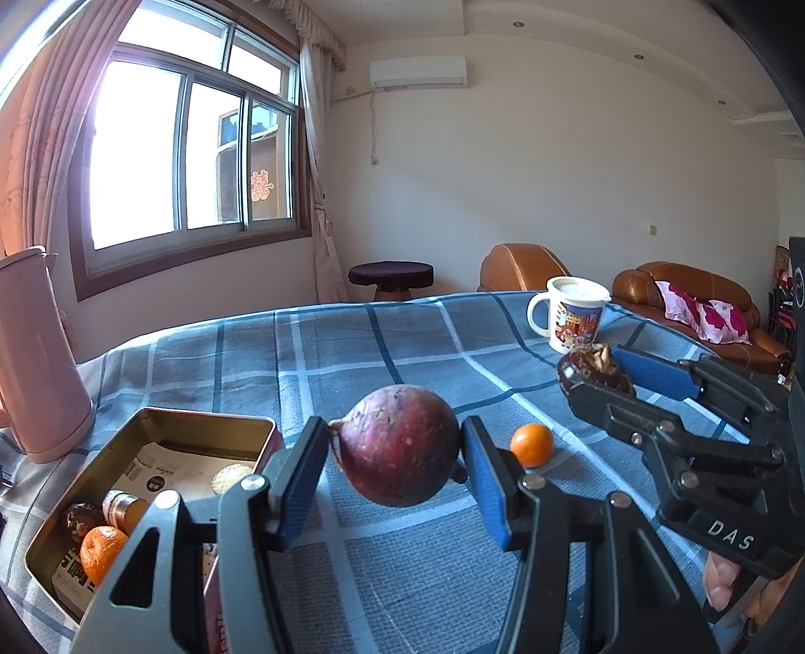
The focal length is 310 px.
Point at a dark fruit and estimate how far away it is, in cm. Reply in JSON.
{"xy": [593, 373], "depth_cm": 11.9}
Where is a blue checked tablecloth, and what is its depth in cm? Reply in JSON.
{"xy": [352, 353], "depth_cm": 37.1}
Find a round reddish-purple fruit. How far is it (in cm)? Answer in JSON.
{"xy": [397, 444], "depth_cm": 10.2}
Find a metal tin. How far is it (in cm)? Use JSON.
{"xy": [152, 427], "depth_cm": 21.1}
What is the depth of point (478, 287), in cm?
224.7
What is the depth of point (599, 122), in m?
1.648
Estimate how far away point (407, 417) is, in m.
0.107
